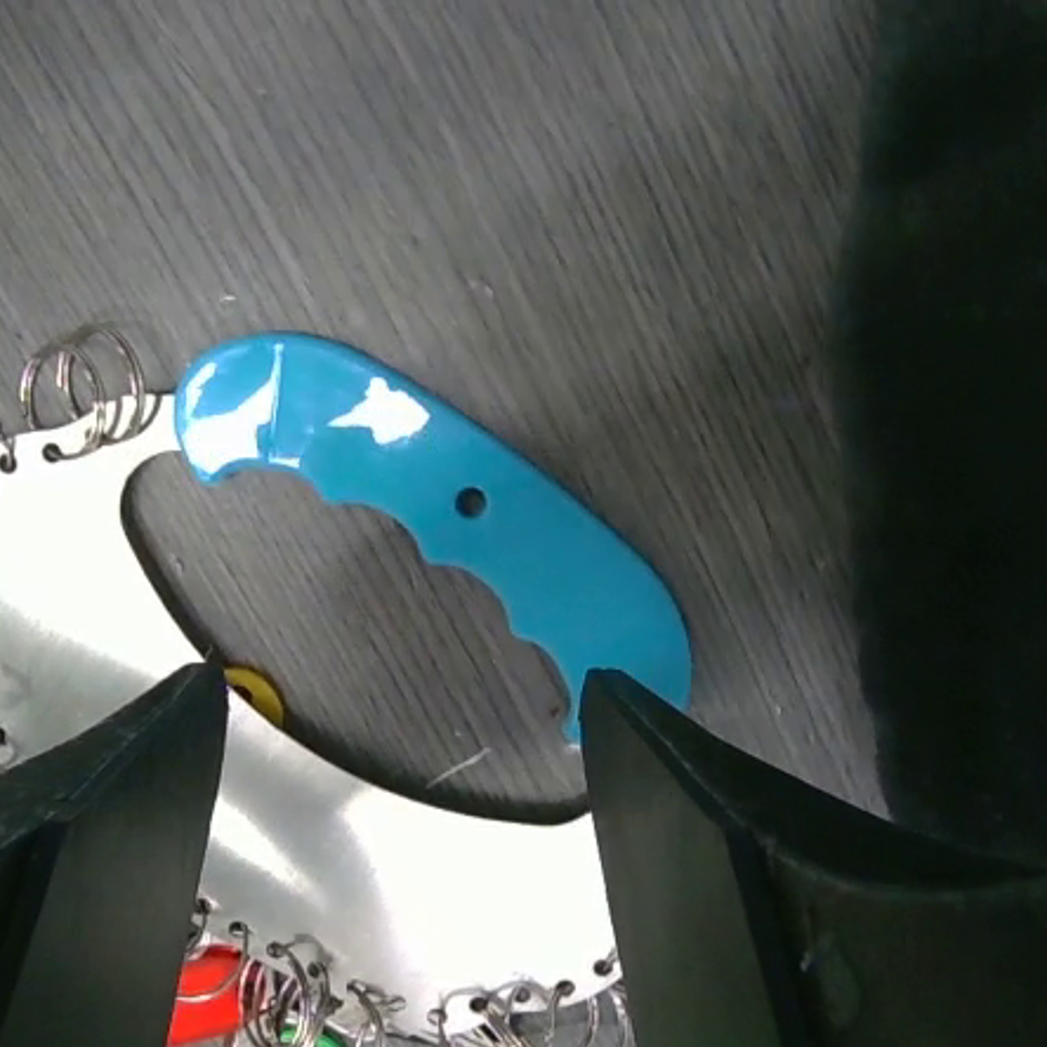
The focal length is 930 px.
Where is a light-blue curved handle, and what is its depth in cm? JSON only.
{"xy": [310, 406], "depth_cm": 17.5}
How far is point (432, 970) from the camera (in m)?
0.205
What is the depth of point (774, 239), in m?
0.163
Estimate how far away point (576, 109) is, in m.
0.161
